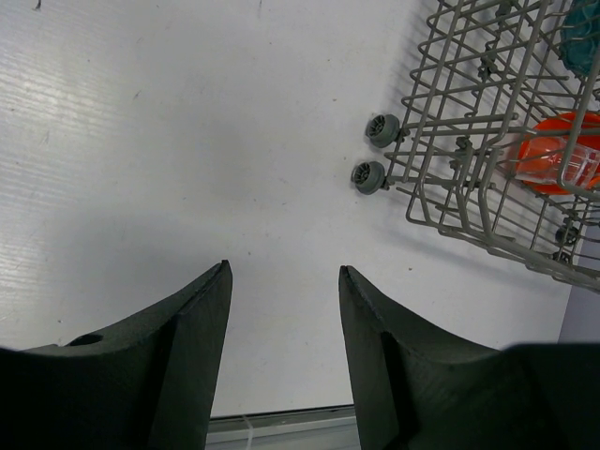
Given point [203, 338] and point [145, 208], return the one farther from the camera.
=> point [145, 208]
Depth reading at point [388, 337]?
=> 7.7 centimetres
Give me the depth of point [485, 283].
=> 55.1 centimetres
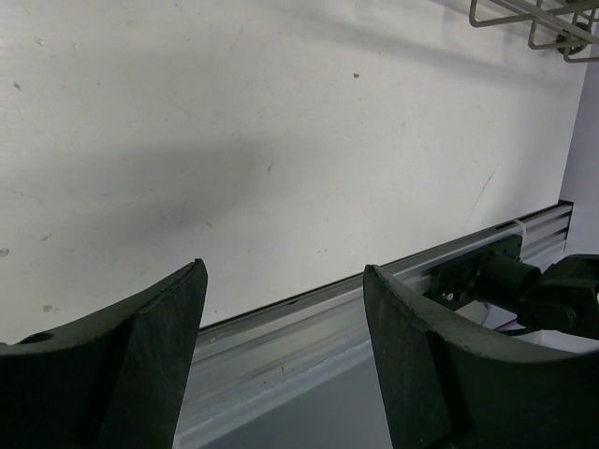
Given point [190, 171] and point [430, 325], return the one farther from the camera.
=> point [190, 171]
Depth reading at point [367, 21]?
=> 28.3 centimetres
Give me the depth of point [280, 219].
=> 28.3 centimetres
